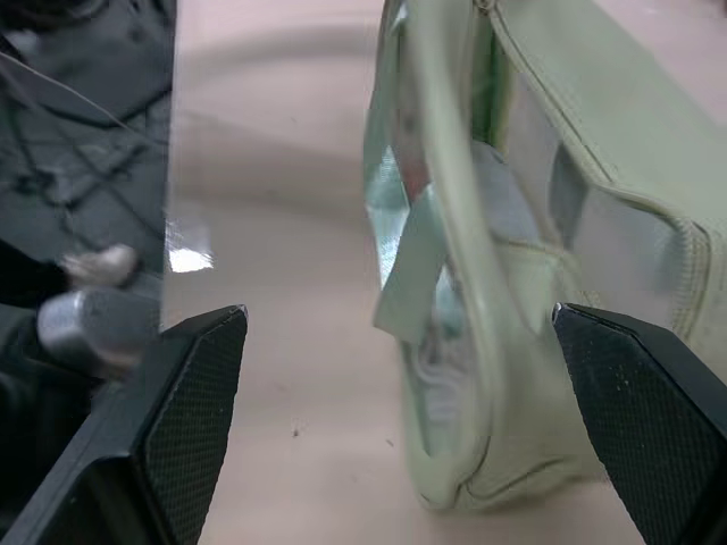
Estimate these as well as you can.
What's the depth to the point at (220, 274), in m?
0.282 meters
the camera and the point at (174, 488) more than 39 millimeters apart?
Yes
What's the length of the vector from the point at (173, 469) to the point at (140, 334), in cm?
40.8 centimeters
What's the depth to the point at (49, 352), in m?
0.393 meters
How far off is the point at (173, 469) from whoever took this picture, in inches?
2.5 inches
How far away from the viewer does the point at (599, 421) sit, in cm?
8.3 centimeters
